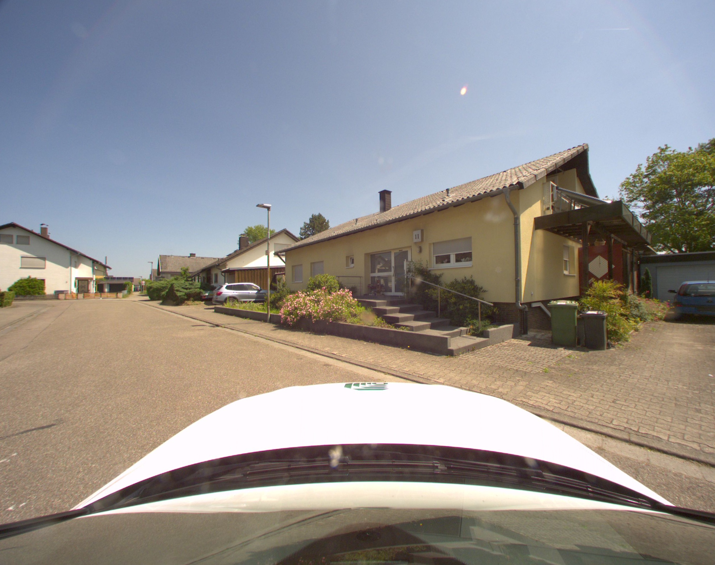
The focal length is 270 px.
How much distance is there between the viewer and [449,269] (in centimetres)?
944

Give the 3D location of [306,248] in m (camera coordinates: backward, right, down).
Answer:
(-17.69, -3.69, -2.10)

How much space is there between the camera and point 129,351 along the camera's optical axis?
5993mm

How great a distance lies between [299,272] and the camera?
1890 centimetres

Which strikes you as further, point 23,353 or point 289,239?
point 289,239

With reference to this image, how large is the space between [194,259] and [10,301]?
30.5 metres

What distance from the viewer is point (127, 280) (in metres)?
55.3

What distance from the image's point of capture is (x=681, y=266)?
13.0m

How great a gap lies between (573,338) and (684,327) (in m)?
5.63

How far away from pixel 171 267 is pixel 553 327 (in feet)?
177

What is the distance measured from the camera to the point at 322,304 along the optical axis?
8.69 m

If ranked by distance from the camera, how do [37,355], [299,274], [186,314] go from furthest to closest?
1. [299,274]
2. [186,314]
3. [37,355]

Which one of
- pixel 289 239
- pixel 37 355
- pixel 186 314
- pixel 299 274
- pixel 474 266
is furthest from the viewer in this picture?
pixel 289 239

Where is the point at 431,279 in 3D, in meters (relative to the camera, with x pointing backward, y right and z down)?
(-9.94, 2.57, -0.06)

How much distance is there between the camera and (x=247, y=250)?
24.3 meters

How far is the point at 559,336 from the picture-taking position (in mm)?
6534

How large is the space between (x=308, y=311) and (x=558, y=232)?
9365mm

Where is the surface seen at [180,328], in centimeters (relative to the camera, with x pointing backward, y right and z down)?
(-960, -653, 168)

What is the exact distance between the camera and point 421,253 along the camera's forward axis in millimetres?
10362

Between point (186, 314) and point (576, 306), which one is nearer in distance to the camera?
point (576, 306)

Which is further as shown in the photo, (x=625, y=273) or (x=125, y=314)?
(x=125, y=314)

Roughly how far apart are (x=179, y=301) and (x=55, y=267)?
29514 mm

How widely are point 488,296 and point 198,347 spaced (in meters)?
8.16
